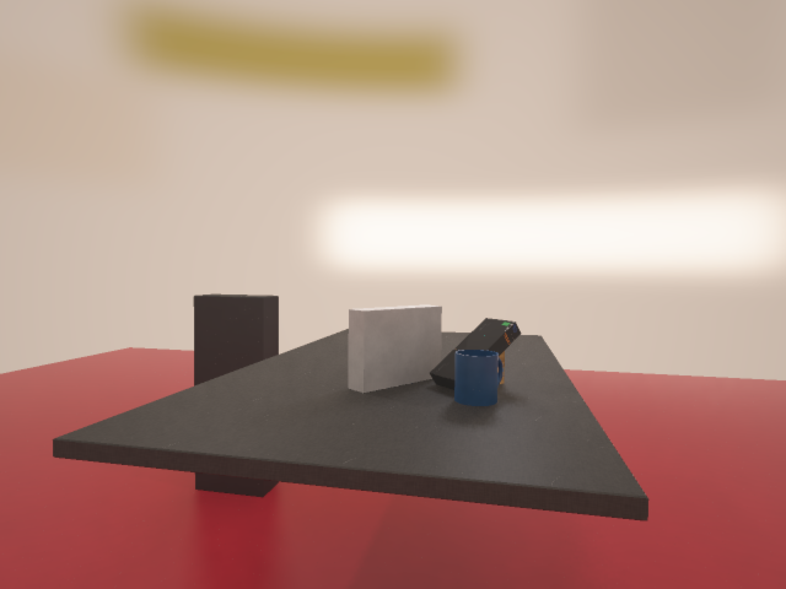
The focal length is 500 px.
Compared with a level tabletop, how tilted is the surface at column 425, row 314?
90 degrees.
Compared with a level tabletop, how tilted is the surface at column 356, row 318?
90 degrees.
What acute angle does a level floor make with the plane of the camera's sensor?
87 degrees.
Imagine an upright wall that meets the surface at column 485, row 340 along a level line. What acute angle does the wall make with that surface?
56 degrees.
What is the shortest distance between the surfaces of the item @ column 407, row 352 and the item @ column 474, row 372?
15 cm.
